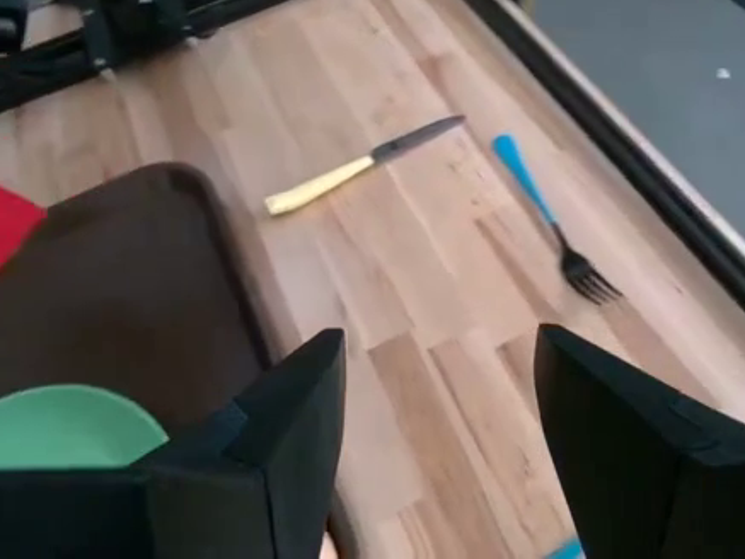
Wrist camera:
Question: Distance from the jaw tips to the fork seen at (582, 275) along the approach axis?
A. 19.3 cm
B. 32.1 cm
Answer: B

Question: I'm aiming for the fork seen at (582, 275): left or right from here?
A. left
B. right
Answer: B

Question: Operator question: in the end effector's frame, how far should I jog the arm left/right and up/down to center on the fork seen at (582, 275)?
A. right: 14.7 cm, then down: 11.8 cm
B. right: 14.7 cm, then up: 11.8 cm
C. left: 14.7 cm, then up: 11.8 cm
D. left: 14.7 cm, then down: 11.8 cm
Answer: A

